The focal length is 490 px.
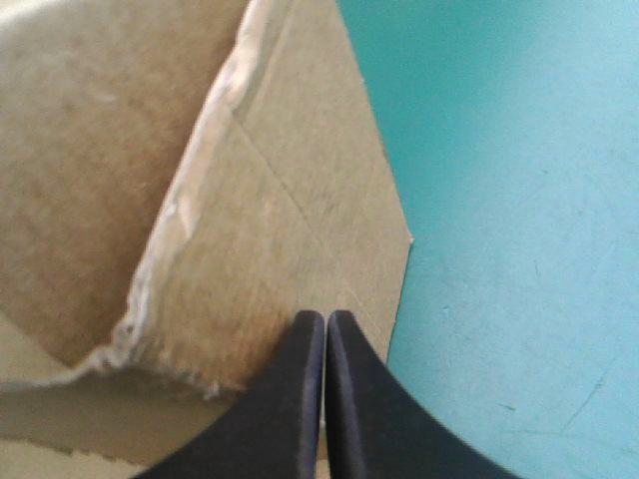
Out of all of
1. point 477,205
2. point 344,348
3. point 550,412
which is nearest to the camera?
point 344,348

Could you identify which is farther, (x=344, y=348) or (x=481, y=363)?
(x=481, y=363)

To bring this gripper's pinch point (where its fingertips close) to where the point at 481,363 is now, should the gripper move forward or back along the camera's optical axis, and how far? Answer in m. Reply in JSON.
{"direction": "forward", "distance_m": 0.100}

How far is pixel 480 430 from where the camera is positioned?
0.210 m

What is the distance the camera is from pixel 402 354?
233 millimetres

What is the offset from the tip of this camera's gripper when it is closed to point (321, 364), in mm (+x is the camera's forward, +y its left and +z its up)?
(-23, 1, 2)

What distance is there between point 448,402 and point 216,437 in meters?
0.174

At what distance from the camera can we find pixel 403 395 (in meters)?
0.083

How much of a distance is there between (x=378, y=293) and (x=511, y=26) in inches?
8.04

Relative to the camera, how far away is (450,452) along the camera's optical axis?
0.216ft

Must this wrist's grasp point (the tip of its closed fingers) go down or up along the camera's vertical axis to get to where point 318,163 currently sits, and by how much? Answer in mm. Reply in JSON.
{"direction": "up", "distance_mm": 46}

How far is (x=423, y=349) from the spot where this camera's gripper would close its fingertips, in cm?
12.3

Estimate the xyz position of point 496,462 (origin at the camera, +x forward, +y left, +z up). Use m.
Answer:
(0.203, -0.073, -0.101)

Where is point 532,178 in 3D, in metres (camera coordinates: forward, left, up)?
(0.257, -0.111, 0.020)

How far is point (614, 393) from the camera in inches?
8.03

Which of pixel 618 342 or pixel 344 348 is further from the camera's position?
pixel 618 342

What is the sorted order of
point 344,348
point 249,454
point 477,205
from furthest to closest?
1. point 477,205
2. point 344,348
3. point 249,454

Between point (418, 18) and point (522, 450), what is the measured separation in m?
0.261

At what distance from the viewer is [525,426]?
0.207 meters

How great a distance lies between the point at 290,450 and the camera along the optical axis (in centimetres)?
6.5

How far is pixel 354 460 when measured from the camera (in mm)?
63

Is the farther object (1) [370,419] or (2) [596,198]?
(2) [596,198]

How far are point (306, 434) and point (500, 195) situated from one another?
215mm

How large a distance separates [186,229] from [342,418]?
0.130ft

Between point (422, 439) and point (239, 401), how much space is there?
0.029m

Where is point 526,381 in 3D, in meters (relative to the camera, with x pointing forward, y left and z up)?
(0.214, -0.090, -0.071)

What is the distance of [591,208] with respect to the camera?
24.2 cm
